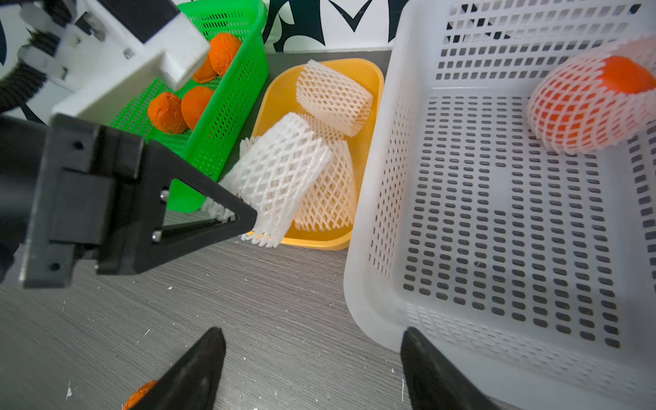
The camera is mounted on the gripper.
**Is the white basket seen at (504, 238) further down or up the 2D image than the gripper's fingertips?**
up

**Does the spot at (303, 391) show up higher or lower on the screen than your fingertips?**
lower

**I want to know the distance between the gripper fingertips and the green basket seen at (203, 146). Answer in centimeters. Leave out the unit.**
29.8

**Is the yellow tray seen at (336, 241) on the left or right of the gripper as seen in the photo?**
right

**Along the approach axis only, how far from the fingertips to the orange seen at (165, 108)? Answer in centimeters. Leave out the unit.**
35.8

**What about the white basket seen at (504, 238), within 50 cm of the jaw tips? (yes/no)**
yes

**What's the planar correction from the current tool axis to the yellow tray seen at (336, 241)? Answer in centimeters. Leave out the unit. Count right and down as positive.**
(1.8, 3.9)

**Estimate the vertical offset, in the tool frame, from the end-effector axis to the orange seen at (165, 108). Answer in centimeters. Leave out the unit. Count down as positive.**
-5.3

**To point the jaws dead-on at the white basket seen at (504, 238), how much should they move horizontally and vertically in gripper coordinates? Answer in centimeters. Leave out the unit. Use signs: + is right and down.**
(19.4, 4.6)

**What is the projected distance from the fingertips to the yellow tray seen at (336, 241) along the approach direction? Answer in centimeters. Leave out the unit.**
12.2

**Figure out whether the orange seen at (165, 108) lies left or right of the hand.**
left

